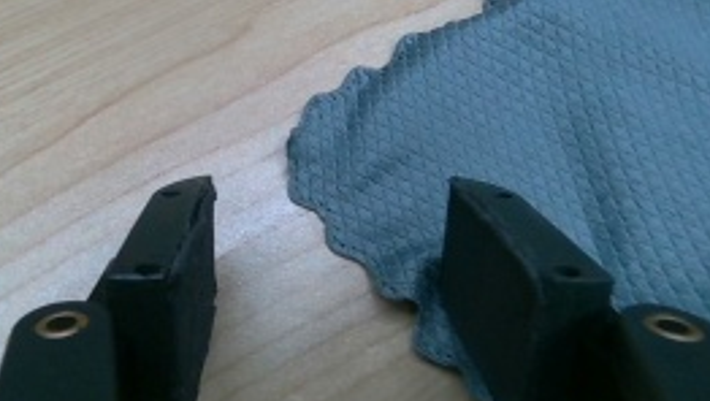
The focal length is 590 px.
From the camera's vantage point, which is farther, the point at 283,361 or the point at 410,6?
the point at 410,6

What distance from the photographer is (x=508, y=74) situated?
135 mm

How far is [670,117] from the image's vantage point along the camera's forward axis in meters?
0.13

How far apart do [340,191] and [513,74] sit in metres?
0.05

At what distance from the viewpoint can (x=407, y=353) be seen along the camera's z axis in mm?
107

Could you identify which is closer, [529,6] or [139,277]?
[139,277]

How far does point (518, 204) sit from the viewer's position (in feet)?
0.28

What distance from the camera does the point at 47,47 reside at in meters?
0.13

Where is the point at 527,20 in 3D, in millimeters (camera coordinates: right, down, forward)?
(39, -41, 140)

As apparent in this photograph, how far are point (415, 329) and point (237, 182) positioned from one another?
0.148 ft

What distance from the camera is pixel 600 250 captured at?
103mm

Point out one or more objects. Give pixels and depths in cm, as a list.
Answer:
- cloth (651, 96): 13.5 cm

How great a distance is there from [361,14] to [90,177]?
0.07 metres

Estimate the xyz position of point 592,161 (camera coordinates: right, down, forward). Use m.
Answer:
(0.045, -0.008, 0.121)

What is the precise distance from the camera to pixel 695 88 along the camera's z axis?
13.8cm

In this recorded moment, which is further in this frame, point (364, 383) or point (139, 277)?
point (364, 383)

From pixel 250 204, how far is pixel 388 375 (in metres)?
0.04

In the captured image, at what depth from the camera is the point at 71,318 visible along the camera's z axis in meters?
0.07
